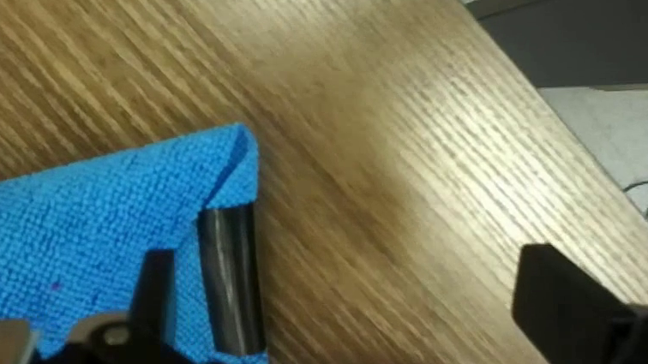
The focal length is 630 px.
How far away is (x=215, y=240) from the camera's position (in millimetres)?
185

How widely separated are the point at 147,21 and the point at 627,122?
1.018 metres

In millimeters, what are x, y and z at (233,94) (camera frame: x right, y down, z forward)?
(-28, -27, 192)

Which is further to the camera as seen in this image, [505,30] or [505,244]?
[505,30]

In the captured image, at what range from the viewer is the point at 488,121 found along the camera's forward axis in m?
0.205

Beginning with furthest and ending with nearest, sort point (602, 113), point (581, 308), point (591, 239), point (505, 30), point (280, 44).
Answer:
1. point (602, 113)
2. point (505, 30)
3. point (591, 239)
4. point (280, 44)
5. point (581, 308)

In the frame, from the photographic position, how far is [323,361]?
20.6 cm

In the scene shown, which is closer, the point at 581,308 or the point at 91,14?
the point at 581,308

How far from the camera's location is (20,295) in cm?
16.2

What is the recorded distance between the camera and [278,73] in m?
0.193

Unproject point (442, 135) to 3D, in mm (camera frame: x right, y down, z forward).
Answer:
(36, -14, 204)

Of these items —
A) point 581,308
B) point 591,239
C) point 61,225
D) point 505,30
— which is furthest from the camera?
point 505,30

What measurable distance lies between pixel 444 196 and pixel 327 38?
0.203ft

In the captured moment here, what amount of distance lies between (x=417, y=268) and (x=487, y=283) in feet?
0.077

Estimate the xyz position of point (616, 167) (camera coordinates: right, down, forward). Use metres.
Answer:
(0.457, -0.022, 1.065)

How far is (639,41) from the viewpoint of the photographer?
1.428ft

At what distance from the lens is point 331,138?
19.8 centimetres

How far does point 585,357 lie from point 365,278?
0.079m

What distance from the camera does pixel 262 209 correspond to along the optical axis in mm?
197

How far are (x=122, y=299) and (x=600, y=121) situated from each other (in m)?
1.006

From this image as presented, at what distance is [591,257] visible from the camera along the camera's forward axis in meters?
0.216

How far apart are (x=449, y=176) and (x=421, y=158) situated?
0.036 ft
